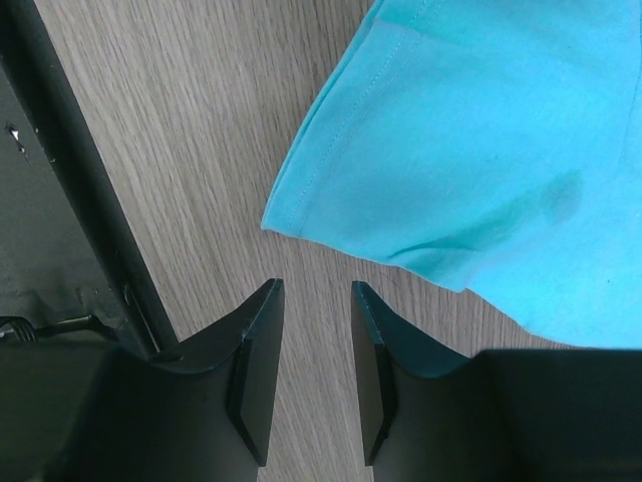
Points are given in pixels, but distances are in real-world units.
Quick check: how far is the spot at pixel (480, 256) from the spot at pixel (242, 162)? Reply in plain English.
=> Taking depth into account, the spot at pixel (480, 256) and the spot at pixel (242, 162) are 4.9in apart.
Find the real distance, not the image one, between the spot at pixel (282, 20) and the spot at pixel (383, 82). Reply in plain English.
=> The vector from the spot at pixel (282, 20) to the spot at pixel (383, 82) has a length of 1.8in.
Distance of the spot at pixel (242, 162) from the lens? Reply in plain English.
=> The range from the camera to the spot at pixel (242, 162) is 6.7in.
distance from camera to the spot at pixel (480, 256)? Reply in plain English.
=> The camera sees the spot at pixel (480, 256) at a depth of 7.8in.
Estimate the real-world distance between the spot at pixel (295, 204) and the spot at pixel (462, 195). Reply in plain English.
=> Measured in 3D, the distance from the spot at pixel (295, 204) to the spot at pixel (462, 195) is 3.1in.
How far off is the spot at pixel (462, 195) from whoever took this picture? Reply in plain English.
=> In this image, the depth of the spot at pixel (462, 195) is roughly 7.2in.
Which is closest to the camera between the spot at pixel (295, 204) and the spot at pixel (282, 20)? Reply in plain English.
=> The nearer to the camera, of the spot at pixel (295, 204) and the spot at pixel (282, 20), is the spot at pixel (282, 20).
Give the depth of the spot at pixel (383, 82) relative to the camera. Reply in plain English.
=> In camera coordinates, the spot at pixel (383, 82) has a depth of 6.2in.
